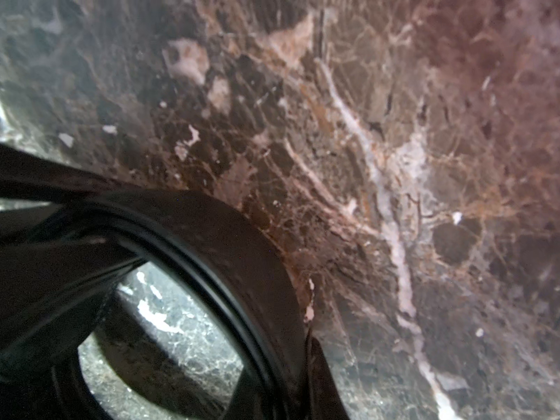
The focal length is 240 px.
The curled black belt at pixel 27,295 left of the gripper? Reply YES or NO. YES
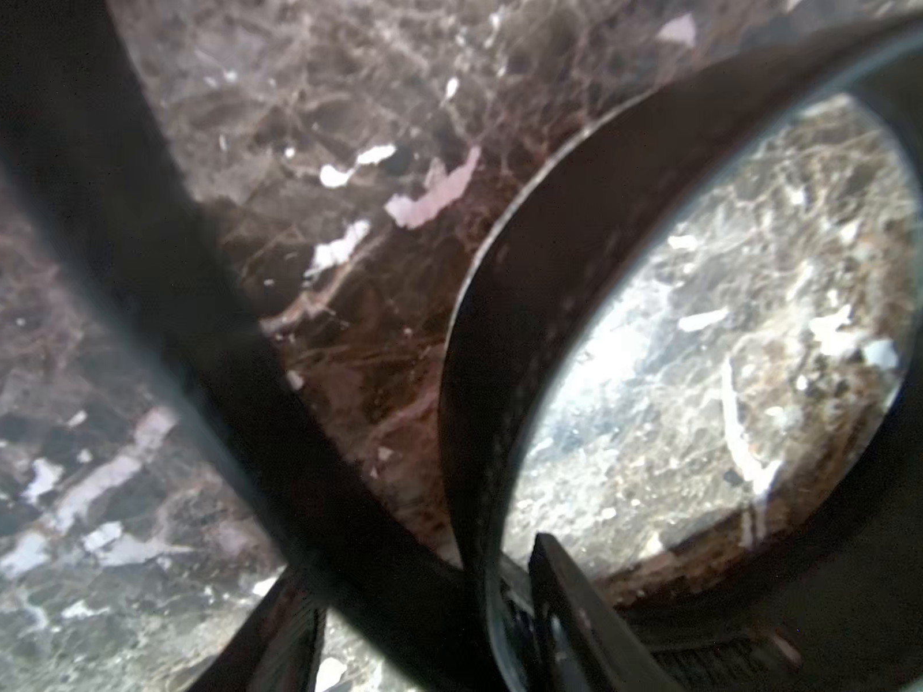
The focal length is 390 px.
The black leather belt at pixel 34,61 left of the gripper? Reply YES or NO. YES
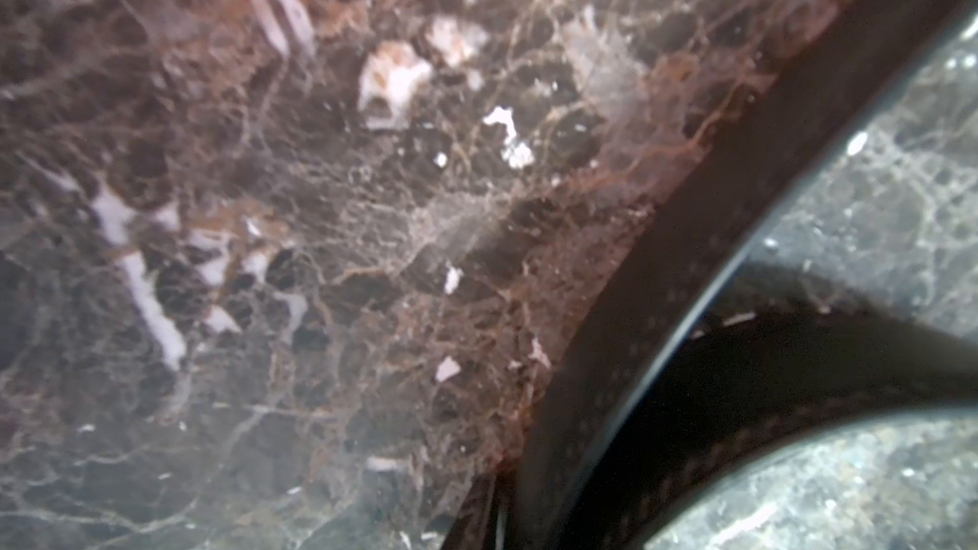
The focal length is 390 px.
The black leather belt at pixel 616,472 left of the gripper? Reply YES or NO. NO
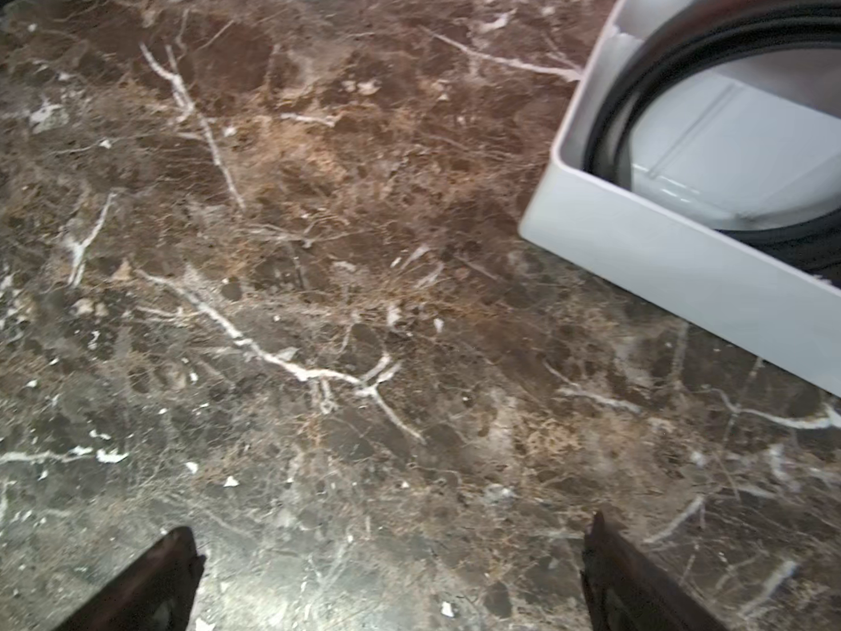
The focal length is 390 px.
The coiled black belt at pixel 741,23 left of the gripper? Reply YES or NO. NO
